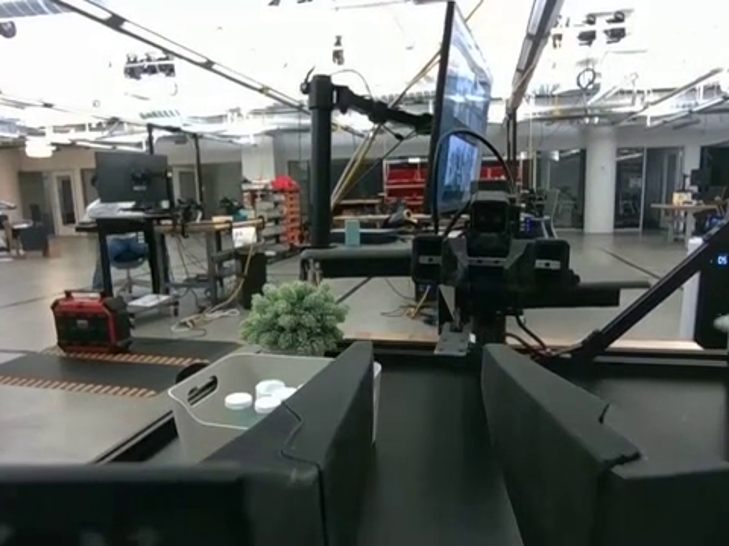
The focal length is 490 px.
(1) Is the white cap at (237,401) to your left, gripper-wise?
A: No B: Yes
Solution: B
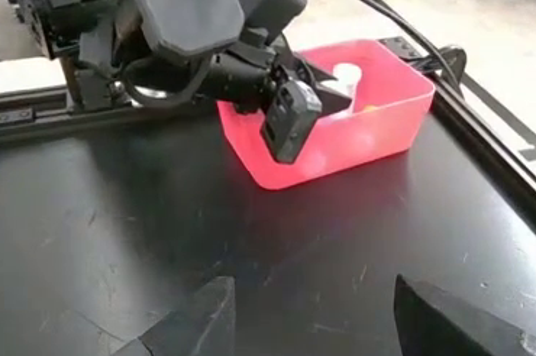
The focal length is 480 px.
(2) Is the pink bin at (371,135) to your left, gripper-wise?
A: No B: Yes
Solution: A
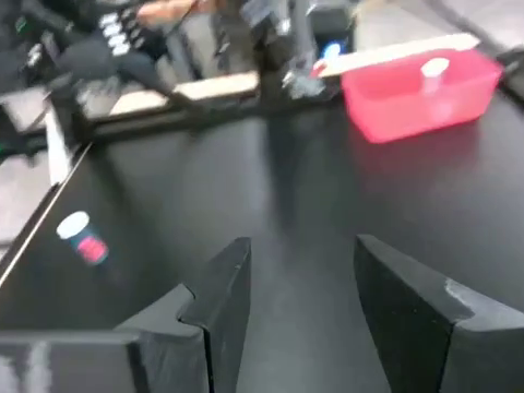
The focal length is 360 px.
(3) Is the white cap at (75,222) to your left, gripper-wise?
A: No B: Yes
Solution: B
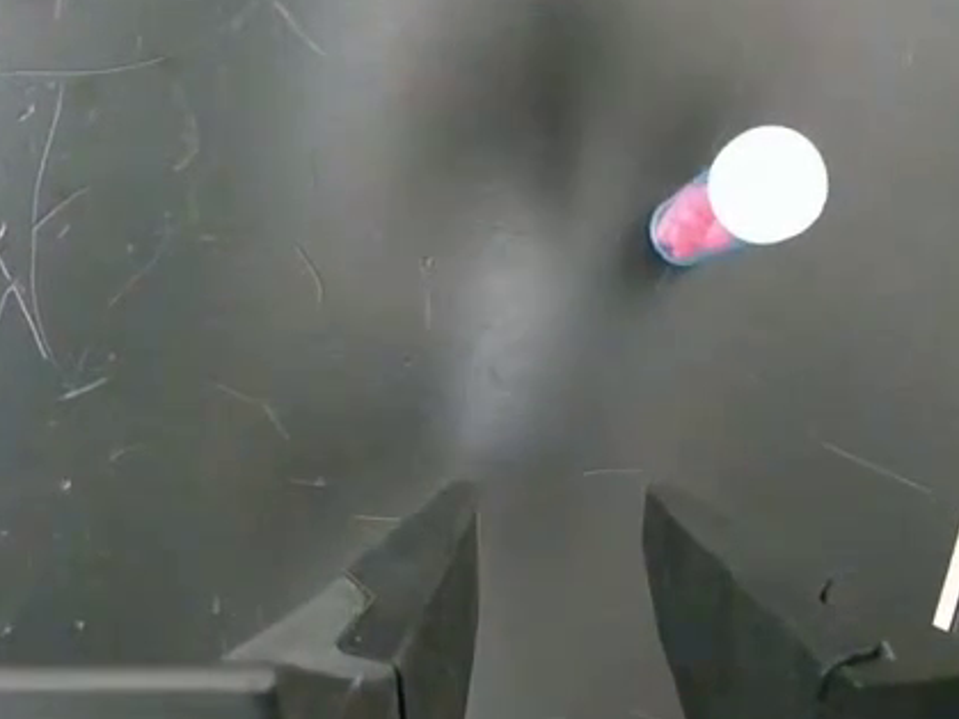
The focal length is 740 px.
(4) Is the white cap to your left, gripper-wise?
A: No B: Yes
Solution: A
